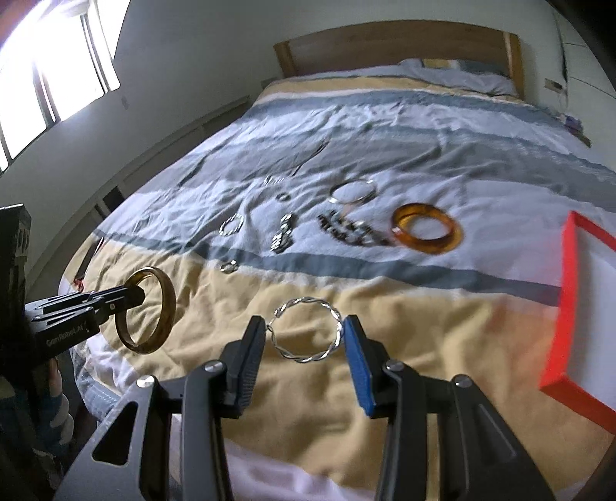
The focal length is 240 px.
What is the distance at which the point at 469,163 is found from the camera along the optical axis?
29.8 cm

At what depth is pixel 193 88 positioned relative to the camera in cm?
127.0

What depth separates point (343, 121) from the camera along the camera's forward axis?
57.1 cm

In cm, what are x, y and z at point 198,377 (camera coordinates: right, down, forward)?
(-3.6, 4.0, 6.8)

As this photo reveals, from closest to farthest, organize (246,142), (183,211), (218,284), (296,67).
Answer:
1. (218,284)
2. (183,211)
3. (246,142)
4. (296,67)

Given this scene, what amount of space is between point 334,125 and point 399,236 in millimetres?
465

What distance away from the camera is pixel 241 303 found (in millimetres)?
226

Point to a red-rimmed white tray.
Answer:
[566,308]

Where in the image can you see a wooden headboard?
(385, 41)

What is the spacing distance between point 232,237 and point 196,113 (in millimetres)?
1665

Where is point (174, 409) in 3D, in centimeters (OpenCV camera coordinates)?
(-4.3, 5.0, 5.8)

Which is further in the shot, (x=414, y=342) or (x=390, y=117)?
(x=390, y=117)

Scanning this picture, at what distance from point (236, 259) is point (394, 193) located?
21.8 cm

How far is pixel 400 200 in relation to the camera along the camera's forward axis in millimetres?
277

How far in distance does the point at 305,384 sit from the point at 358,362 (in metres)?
0.09

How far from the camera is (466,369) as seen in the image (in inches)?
5.03

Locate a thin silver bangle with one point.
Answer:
(352,192)

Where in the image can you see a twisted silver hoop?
(308, 330)

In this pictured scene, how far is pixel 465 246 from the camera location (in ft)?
0.66

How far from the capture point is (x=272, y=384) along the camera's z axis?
156 mm

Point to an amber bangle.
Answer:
(426, 229)

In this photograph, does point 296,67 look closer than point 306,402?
No

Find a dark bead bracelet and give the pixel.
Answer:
(350, 231)
